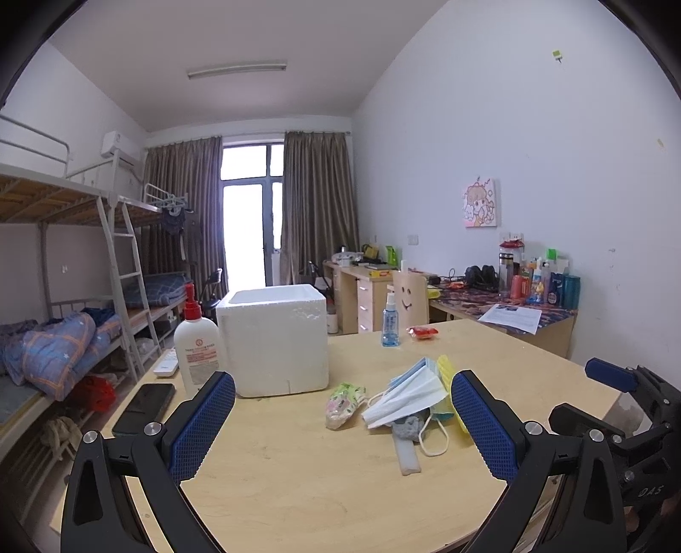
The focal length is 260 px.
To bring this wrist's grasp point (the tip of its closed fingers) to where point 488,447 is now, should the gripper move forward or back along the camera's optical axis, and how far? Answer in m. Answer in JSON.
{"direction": "back", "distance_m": 0.061}

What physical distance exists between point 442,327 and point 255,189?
3.72 metres

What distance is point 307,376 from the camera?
421mm

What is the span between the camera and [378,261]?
9.790ft

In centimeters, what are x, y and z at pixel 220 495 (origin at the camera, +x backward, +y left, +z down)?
(-19.8, 13.1, 21.4)

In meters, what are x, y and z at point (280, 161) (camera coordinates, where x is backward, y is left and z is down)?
(-3.602, 0.946, -2.101)

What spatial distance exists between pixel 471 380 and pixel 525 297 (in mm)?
1273

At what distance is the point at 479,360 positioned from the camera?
51.2 centimetres

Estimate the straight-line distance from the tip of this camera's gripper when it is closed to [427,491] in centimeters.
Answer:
20.9

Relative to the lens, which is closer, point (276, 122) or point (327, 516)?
point (327, 516)

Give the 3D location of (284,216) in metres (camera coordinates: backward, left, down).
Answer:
(-3.600, 0.831, -1.158)

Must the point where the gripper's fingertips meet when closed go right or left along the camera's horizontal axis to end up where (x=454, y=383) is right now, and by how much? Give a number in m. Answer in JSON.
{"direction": "right", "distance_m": 0.049}

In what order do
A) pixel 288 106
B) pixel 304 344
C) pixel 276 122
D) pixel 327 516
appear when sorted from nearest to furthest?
pixel 327 516
pixel 304 344
pixel 288 106
pixel 276 122

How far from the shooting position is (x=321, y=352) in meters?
0.42

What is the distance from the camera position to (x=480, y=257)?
1.49 metres

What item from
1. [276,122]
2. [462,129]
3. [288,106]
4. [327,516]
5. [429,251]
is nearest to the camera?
[327,516]

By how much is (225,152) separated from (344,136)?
1.90 meters

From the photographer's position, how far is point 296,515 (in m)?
0.19

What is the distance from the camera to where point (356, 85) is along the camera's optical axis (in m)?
2.62

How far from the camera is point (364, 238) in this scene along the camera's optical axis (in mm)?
3591

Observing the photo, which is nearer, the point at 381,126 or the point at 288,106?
the point at 381,126

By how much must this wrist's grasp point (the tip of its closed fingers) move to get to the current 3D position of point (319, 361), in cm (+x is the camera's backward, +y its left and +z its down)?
(-29.2, 3.6, 7.3)

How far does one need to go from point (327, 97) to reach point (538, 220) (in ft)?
10.87

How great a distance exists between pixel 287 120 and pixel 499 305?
3.98m

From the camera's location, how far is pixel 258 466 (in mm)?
253

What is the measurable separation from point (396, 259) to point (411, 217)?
0.51 meters

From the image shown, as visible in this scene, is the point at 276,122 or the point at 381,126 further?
the point at 276,122
